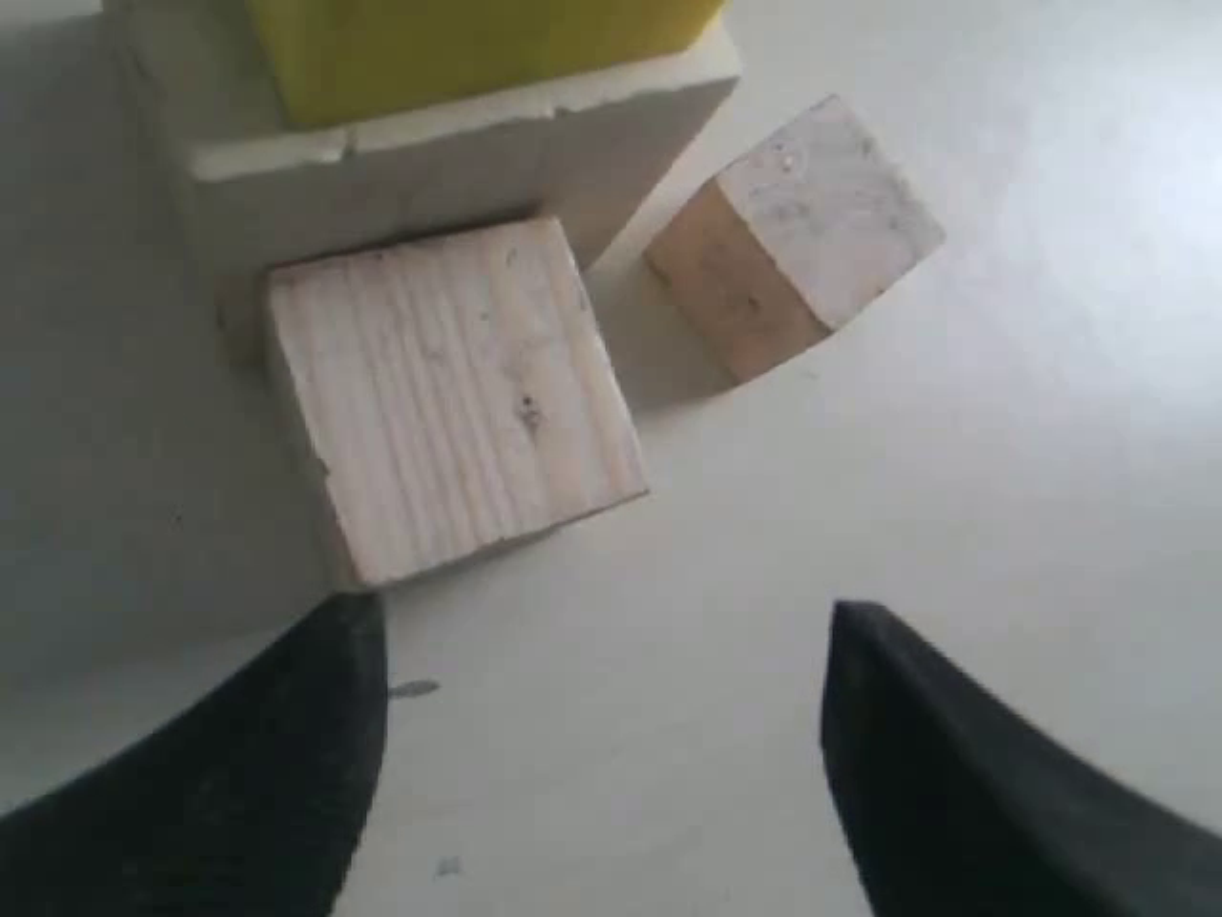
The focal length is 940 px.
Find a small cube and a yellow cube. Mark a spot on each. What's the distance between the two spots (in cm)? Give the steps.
Small cube: at (787, 243), depth ≈ 18.3 cm
Yellow cube: at (350, 58), depth ≈ 10.7 cm
Gap across the image ≈ 6.5 cm
Depth gap = 18.3 - 10.7 = 7.6 cm
Total distance = √(gap across the image² + depth gap²) = √(6.5² + 7.6²) = 10.0 cm
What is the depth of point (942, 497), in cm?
23.0
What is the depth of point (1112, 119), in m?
0.280
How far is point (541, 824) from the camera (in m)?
0.183
